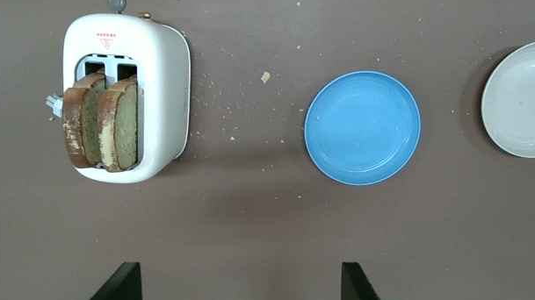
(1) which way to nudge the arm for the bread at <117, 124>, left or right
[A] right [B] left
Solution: [B] left
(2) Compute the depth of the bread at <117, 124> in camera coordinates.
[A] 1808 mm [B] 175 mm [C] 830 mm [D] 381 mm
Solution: [D] 381 mm
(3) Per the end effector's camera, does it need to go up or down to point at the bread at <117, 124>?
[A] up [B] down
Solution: [A] up
